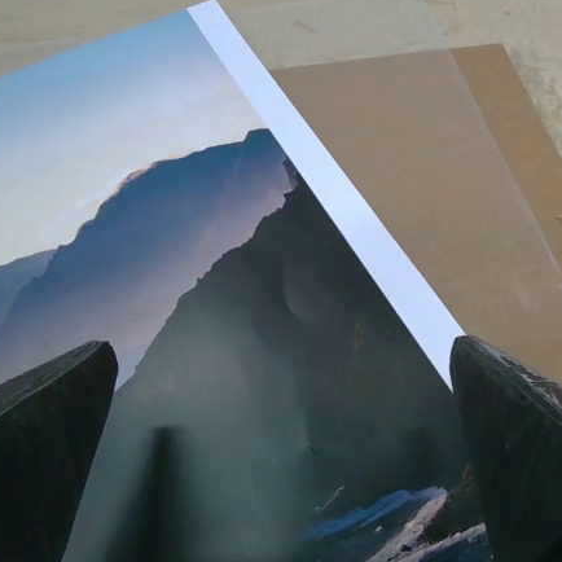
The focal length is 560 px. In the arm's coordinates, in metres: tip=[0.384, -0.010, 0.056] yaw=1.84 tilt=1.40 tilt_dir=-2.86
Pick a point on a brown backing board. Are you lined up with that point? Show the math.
Brown backing board: pixel (389, 109)
Going straight down, the gripper lands at: (290, 397)
Error right in the image ~ 0.041 m
Error up in the image ~ 0.129 m
Image right, in the arm's axes = (cos(yaw), sin(yaw)) = (cos(1.84), sin(1.84)) = (-0.266, 0.964)
Image up, in the arm's axes = (-sin(yaw), cos(yaw)) = (-0.964, -0.266)
Move = error right * image right + error up * image up = 0.041 * (-0.266, 0.964) + 0.129 * (-0.964, -0.266) = (-0.135, 0.005) m
Goal = tip + move = (0.384, -0.010) + (-0.135, 0.005) = (0.249, -0.005) m
Length of the move = sqrt((-0.135)**2 + 0.005**2) = 0.135 m
Lined up (within 0.02 m)? 0.135 >= 0.02, so no
